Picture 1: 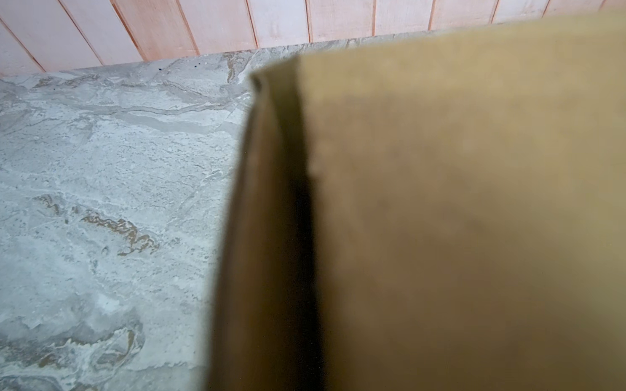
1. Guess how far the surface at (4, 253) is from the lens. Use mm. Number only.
219
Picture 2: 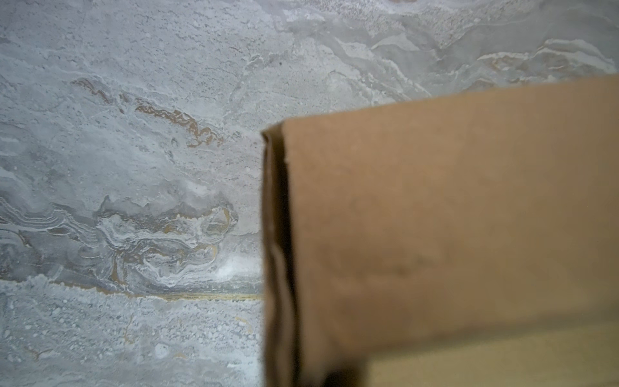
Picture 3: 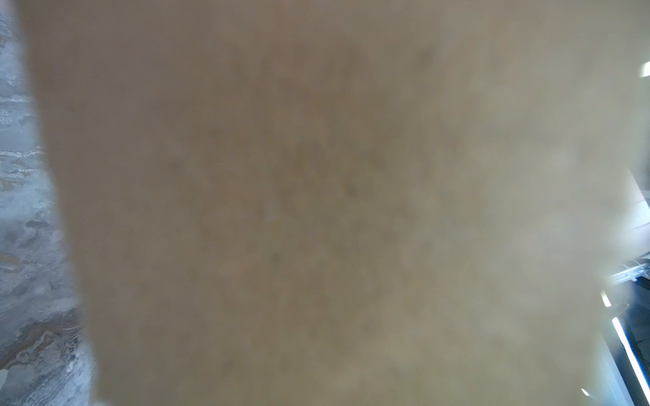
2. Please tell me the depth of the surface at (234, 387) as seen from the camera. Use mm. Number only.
57
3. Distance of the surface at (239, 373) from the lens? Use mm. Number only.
56
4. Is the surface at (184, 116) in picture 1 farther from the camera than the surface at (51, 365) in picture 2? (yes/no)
yes
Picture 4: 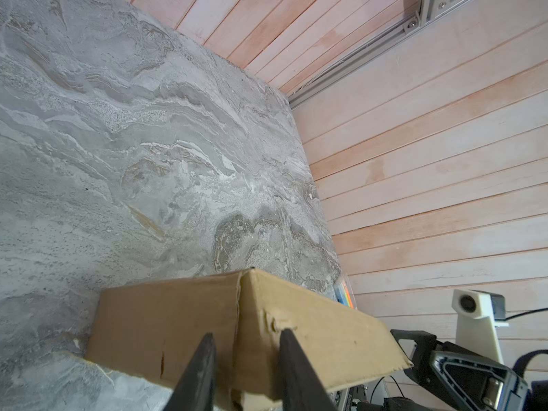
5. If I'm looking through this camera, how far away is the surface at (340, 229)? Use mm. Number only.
817
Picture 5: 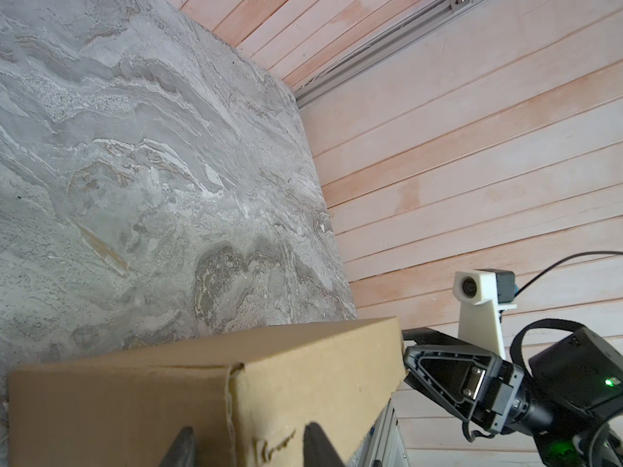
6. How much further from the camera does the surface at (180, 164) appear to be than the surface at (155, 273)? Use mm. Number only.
72
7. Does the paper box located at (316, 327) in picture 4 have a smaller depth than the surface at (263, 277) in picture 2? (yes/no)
yes
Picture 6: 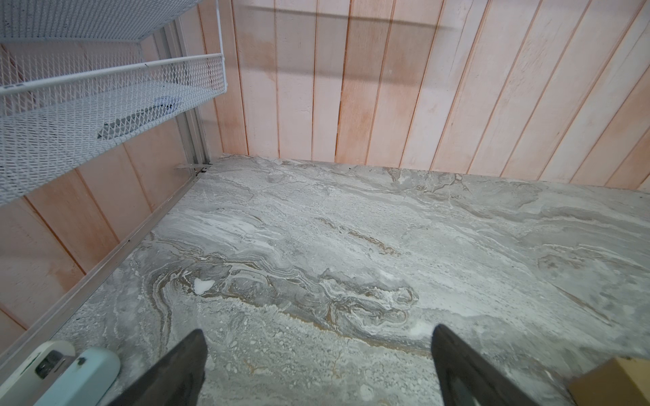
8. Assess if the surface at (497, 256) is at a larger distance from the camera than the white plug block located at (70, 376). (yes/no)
yes
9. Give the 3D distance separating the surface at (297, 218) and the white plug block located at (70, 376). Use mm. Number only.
244
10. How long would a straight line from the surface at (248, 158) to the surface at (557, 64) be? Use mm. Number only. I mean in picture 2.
256
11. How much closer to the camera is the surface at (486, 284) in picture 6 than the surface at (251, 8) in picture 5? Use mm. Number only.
237
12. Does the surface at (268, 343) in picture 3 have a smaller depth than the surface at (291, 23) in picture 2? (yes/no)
yes
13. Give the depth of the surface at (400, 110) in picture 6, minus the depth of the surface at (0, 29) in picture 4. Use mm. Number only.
259
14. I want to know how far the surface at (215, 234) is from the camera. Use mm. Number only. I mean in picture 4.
319
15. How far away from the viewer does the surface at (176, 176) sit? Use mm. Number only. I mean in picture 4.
286
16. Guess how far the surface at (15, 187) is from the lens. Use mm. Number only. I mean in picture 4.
152
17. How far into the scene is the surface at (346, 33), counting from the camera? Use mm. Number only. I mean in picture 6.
374
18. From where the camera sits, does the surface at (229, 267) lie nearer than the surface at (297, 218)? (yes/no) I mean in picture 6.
yes
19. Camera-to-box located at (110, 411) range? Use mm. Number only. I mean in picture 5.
101
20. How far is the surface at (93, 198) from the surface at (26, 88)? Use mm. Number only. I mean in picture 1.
209
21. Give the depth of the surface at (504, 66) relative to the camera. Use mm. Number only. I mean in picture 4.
609
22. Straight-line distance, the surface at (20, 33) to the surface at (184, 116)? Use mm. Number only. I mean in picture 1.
222
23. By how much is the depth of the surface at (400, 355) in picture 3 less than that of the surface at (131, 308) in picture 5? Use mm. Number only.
164
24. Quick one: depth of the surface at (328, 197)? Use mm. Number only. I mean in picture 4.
817
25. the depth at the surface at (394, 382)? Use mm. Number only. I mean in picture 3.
69
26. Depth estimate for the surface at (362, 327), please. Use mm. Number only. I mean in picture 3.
63
